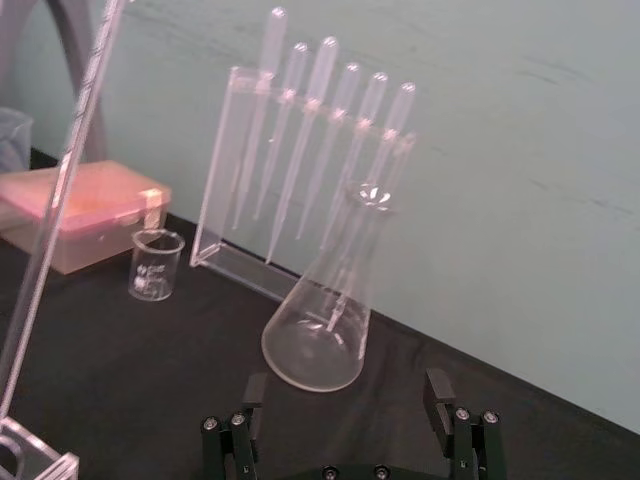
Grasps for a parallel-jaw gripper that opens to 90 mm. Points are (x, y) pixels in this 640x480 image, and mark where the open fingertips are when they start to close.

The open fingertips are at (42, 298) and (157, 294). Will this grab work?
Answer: No

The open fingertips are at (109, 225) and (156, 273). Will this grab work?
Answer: No

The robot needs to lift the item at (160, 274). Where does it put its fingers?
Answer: [[115, 265], [190, 273]]

